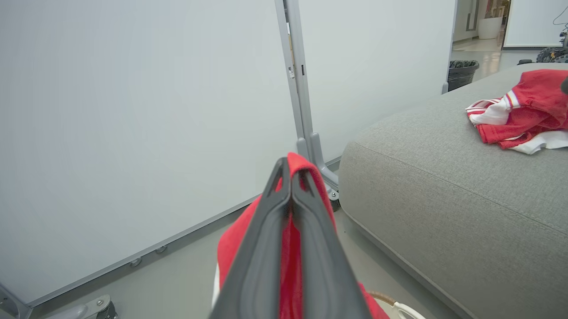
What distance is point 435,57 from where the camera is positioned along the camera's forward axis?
109.8cm

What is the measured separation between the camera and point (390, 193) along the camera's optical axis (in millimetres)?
445

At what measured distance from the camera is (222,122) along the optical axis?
679mm

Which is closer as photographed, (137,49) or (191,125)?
(137,49)

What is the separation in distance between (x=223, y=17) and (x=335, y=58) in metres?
0.420

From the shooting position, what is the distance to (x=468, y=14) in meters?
3.471

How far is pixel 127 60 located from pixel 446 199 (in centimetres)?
73.0

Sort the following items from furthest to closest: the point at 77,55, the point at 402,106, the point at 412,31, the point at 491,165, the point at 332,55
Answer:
1. the point at 402,106
2. the point at 412,31
3. the point at 332,55
4. the point at 77,55
5. the point at 491,165

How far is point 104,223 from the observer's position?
0.596 m

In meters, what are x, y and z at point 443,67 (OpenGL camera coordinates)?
(0.867, 0.468, -1.160)

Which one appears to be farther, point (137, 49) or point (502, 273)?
point (137, 49)

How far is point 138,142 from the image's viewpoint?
1.901ft

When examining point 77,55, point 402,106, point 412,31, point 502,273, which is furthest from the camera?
point 402,106

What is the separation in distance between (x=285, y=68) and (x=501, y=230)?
66.0 centimetres

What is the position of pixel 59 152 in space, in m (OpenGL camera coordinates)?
(-0.538, 0.001, -0.497)

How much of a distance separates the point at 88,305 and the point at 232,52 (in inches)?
31.05

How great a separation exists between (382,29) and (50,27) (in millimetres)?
1023

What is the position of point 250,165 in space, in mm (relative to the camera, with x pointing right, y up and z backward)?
(-119, -44, -775)

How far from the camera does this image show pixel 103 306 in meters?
0.535

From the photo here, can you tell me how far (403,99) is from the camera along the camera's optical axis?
3.526ft

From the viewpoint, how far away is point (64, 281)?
58.4 cm

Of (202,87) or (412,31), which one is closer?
(202,87)

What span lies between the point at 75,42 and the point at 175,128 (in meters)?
0.282
